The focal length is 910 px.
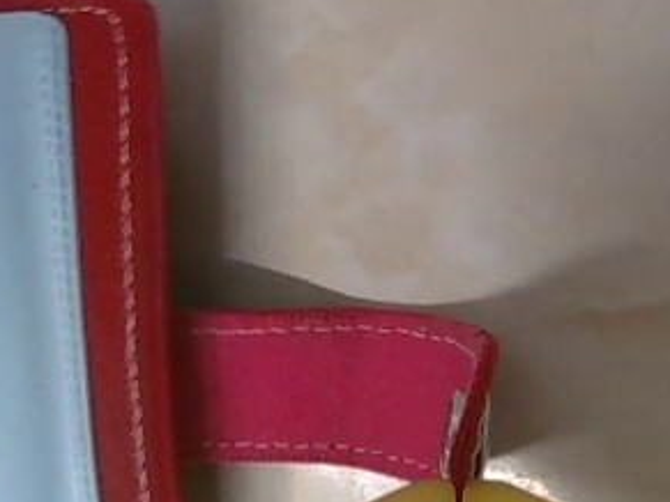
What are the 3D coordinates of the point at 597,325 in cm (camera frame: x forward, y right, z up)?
(10.3, 3.1, -0.9)

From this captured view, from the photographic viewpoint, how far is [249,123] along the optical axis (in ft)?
0.402

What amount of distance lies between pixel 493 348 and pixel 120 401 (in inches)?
1.89

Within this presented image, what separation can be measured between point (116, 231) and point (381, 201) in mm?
33

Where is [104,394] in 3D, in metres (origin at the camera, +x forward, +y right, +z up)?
(0.121, -0.029, -0.018)

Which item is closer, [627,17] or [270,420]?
[627,17]

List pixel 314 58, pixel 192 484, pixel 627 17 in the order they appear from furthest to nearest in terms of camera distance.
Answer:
pixel 192 484, pixel 314 58, pixel 627 17

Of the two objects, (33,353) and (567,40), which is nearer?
(567,40)

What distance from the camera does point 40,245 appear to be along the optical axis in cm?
11.9

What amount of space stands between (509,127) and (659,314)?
28 millimetres

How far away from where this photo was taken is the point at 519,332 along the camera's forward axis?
4.27 inches

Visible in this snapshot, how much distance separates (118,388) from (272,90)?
4.3cm

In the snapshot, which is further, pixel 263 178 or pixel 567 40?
pixel 263 178

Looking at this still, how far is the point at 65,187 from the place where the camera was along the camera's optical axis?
4.56 inches

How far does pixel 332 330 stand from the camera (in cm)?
11.8

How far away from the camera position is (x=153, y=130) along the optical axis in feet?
0.377

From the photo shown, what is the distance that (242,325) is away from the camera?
0.123m

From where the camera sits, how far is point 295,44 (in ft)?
0.384

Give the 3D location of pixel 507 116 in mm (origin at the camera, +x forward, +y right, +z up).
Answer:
(104, 20, 16)

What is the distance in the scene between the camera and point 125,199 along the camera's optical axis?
0.378 ft

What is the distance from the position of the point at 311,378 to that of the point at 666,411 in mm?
45

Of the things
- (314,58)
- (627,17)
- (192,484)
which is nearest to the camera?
(627,17)

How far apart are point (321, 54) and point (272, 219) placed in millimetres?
23
